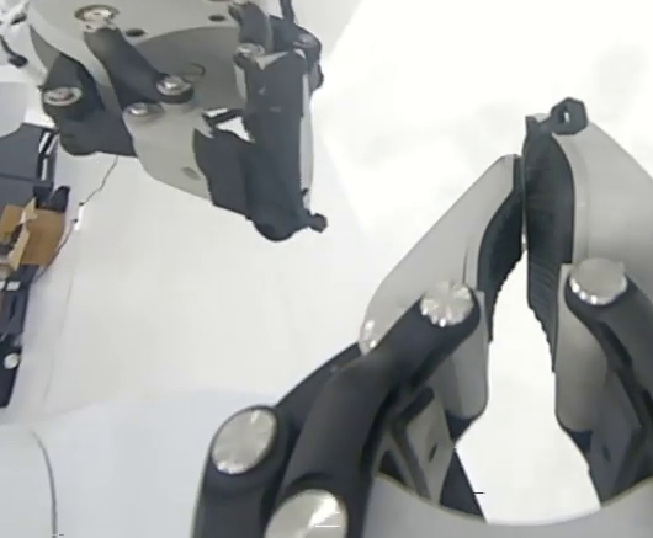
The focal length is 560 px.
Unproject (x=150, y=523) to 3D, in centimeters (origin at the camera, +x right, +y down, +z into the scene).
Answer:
(-9.1, 14.7, 43.2)

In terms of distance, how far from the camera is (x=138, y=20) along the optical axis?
0.199m

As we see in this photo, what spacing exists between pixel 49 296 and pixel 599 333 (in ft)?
17.196

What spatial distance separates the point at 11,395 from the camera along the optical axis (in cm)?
533.4

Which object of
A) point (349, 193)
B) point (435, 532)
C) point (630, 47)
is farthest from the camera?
point (349, 193)

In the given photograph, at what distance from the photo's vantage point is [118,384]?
3.471 m

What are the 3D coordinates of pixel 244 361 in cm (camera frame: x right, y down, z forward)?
(-25.7, 32.1, 242.5)

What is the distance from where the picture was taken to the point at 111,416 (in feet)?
1.527

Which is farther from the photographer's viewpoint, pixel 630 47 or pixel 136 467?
pixel 136 467

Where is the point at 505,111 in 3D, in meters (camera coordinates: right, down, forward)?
(0.141, -0.125, 0.416)

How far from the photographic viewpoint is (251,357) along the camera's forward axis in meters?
2.382

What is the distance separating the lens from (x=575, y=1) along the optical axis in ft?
1.181

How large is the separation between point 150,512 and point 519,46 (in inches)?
15.94

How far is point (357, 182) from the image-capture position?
58.6 centimetres

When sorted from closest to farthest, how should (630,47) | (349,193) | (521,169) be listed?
(521,169) → (630,47) → (349,193)

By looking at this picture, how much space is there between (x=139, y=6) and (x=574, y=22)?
0.991ft

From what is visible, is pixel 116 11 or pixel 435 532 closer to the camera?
pixel 435 532

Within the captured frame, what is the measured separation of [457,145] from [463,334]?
1.327 ft

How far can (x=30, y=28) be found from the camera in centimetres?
22.6

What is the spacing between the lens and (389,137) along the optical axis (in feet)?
1.792

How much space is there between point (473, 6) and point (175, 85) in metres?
0.371

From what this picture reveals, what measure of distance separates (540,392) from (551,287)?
30.3cm

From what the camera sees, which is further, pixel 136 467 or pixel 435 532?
pixel 136 467
